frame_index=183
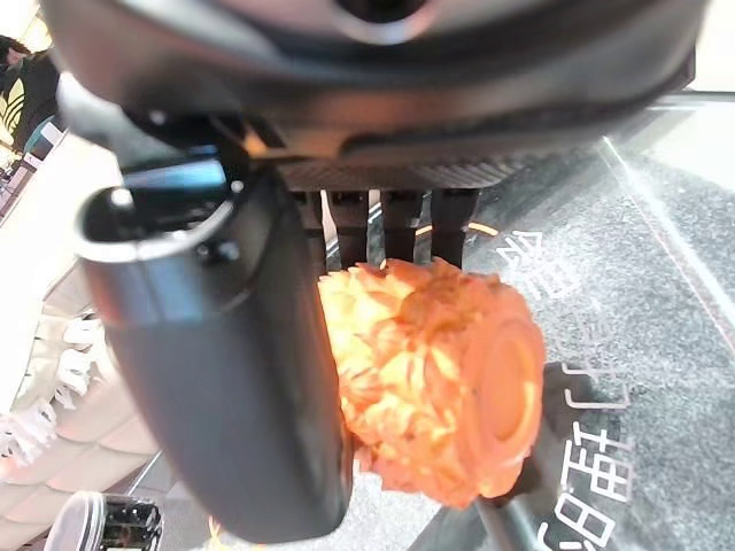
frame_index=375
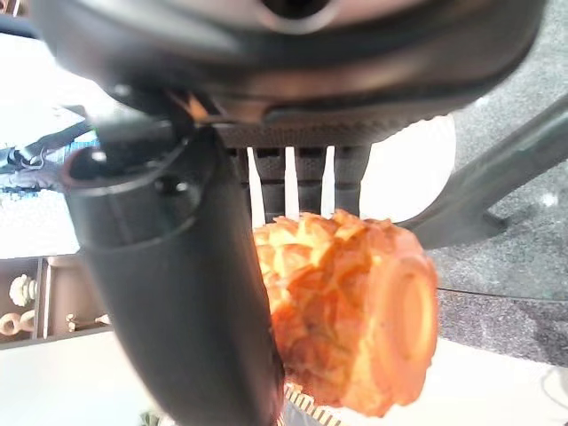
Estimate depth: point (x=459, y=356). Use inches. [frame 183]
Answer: 3.7 inches
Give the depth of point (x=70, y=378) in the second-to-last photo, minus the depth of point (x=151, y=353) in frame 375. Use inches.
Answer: 20.3 inches
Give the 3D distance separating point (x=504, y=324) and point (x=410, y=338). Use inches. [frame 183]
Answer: 1.2 inches
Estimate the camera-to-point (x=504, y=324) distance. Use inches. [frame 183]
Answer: 4.1 inches
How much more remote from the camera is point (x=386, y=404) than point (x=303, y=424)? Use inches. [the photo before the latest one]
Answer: 1.1 inches
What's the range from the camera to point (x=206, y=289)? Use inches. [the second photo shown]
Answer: 2.4 inches
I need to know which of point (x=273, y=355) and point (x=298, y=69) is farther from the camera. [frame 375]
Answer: Point (x=273, y=355)
